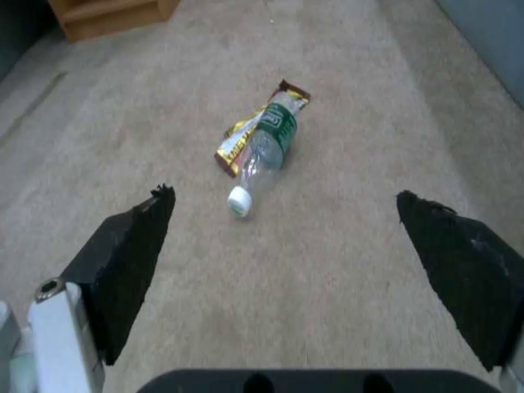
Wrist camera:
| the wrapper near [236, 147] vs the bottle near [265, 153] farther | wrapper |
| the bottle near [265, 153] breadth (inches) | 2.2 |
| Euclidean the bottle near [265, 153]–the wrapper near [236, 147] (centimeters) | 8.1 |
